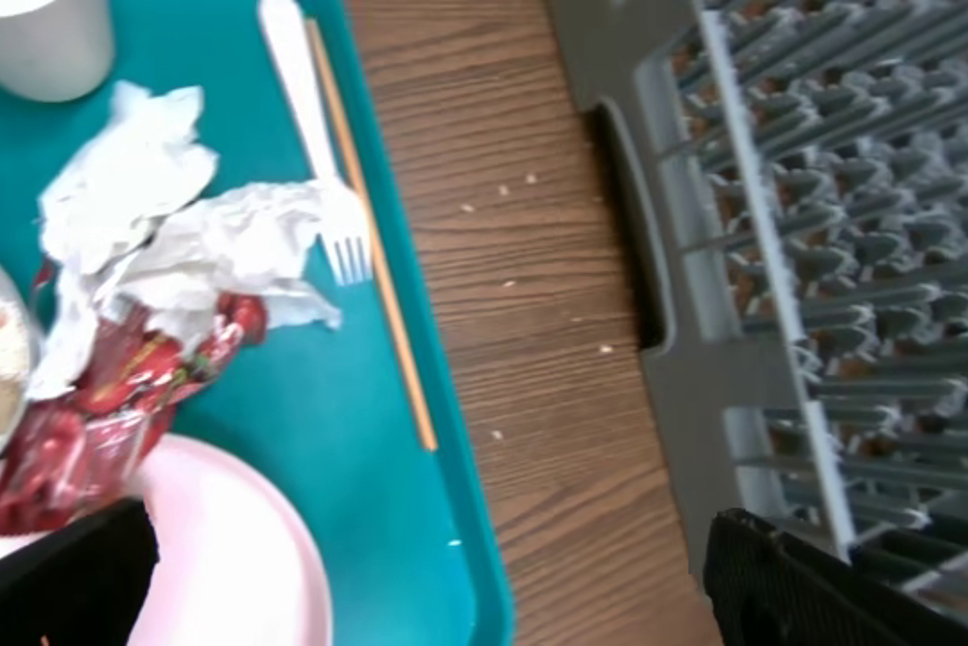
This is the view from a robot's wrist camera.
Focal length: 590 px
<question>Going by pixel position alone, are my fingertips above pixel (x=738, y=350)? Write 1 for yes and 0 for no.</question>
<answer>0</answer>
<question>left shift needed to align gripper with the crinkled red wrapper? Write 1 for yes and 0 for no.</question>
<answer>1</answer>
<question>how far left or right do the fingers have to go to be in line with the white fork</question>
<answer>left 4.5 cm</answer>
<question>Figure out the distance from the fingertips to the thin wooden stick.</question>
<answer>25.4 cm</answer>
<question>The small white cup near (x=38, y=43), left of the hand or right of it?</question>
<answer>left</answer>
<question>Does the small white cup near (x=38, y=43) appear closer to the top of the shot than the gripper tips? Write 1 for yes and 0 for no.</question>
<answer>1</answer>
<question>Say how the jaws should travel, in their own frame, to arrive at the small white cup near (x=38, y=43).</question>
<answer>left 15.0 cm, up 7.1 cm, forward 17.3 cm</answer>
